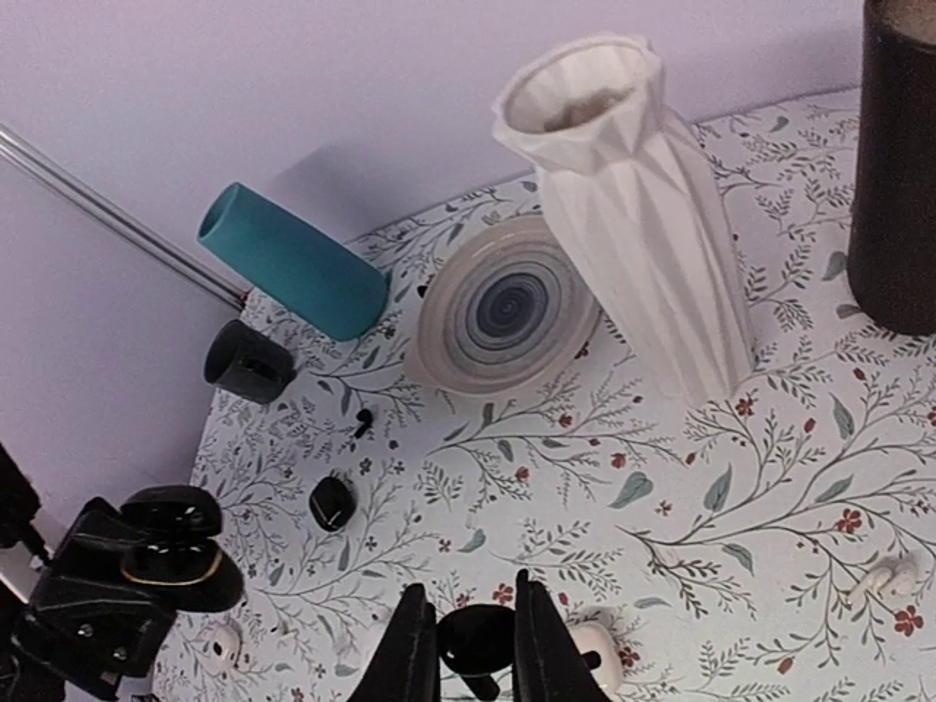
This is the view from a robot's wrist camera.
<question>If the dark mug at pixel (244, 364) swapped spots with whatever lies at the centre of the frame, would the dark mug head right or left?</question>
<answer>right</answer>
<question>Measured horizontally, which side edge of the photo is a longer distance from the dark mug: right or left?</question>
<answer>right</answer>
